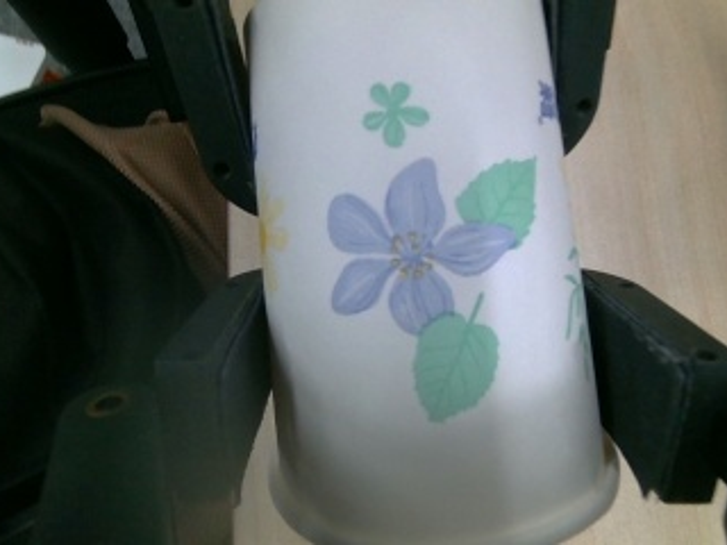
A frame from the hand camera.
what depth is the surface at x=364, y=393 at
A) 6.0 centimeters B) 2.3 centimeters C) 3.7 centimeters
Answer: A
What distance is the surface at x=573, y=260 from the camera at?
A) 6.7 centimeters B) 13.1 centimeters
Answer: A
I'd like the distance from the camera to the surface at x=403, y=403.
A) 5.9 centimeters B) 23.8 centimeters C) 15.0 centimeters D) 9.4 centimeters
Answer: A
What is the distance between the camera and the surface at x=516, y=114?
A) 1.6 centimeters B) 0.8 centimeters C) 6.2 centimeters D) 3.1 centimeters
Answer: C
